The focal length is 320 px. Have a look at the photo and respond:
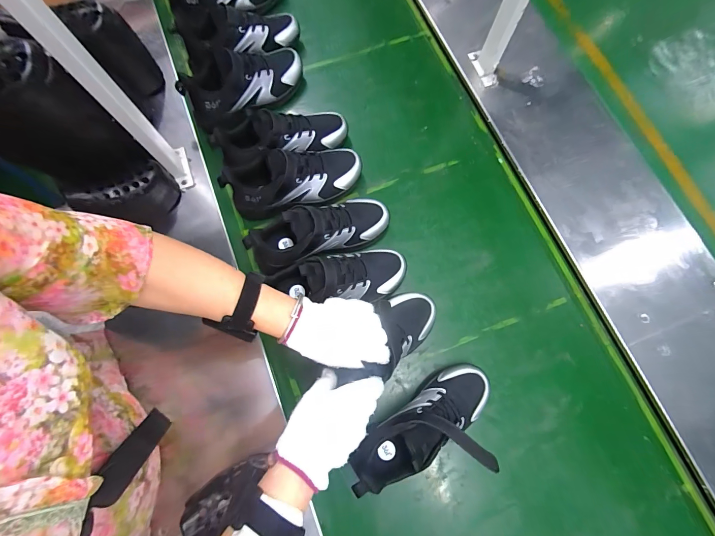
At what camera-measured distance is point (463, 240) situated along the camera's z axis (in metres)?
0.621

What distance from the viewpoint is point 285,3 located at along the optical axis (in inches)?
29.79

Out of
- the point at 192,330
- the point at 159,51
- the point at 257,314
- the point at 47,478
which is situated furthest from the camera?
the point at 159,51

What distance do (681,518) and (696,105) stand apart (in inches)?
90.81

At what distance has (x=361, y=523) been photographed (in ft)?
1.624

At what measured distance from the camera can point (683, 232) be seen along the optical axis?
594 mm

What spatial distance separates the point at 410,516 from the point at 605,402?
14.94 inches

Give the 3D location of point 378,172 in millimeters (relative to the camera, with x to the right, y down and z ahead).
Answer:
(43, -196, 660)

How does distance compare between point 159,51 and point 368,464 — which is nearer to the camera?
point 368,464

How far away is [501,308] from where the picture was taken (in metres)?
0.590

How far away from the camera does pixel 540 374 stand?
0.561 m

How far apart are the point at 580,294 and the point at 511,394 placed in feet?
0.761

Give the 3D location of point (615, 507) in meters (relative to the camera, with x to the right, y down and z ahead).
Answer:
(0.412, 0.383, 0.513)

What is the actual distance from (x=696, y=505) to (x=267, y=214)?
0.858 metres

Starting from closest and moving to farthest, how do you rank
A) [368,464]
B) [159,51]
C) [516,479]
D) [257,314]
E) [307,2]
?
[257,314], [368,464], [516,479], [159,51], [307,2]

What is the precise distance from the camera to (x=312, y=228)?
19.89 inches

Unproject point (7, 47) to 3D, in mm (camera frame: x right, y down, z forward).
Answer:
(-383, -241, 351)

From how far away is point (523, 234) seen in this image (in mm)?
632

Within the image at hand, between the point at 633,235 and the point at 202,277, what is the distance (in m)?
0.729

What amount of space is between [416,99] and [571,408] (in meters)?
0.681

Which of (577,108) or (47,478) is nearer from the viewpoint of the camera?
(47,478)

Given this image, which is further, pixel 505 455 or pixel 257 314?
pixel 505 455

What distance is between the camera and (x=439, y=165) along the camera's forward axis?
671 millimetres
